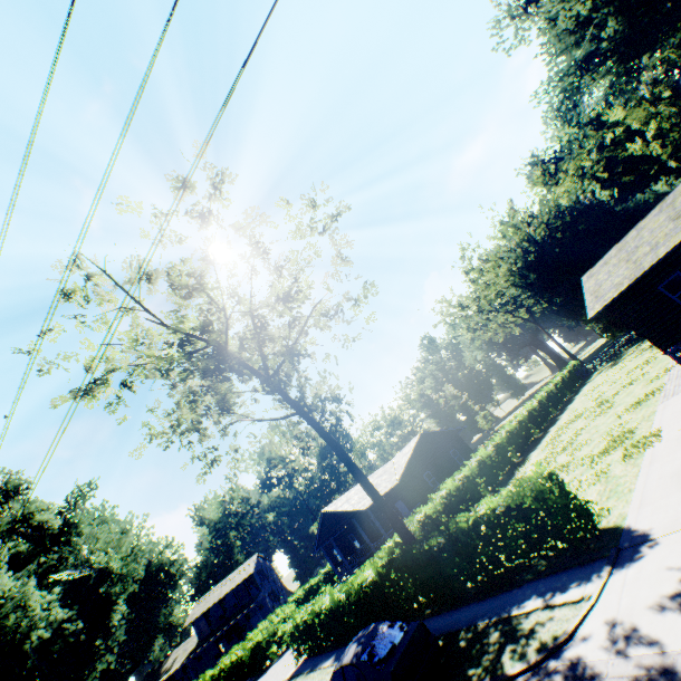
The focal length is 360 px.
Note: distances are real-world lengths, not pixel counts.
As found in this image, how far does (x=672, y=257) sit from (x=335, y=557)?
42.4 meters

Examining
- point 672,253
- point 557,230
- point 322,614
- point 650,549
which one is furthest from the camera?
point 557,230

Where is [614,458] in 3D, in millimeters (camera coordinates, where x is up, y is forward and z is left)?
(-4504, 13431, -10458)

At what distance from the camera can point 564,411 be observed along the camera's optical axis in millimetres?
32463

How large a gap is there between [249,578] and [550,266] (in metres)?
60.2

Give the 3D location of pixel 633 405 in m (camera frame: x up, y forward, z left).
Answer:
(-3.30, 17.72, -14.73)

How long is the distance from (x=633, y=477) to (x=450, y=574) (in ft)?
21.8

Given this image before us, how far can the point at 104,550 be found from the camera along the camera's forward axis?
27.5m

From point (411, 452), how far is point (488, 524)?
23081 mm

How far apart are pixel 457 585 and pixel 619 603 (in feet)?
20.6

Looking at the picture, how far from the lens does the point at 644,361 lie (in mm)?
25449

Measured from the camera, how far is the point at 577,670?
19.8 feet

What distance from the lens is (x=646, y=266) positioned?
16272 millimetres

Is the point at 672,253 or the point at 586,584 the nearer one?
the point at 586,584

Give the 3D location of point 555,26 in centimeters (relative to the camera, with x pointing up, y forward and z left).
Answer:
(2957, 3380, -2026)

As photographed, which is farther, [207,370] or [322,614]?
[322,614]

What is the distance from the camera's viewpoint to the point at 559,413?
3324 cm

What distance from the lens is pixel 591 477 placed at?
44.2 feet

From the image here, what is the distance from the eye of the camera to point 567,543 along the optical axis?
9.29 m

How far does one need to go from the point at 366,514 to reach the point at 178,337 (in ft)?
86.9

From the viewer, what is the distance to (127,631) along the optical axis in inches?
2394

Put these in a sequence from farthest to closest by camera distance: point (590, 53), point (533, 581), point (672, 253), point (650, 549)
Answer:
point (590, 53) → point (672, 253) → point (533, 581) → point (650, 549)

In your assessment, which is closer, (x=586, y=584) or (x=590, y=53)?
(x=586, y=584)
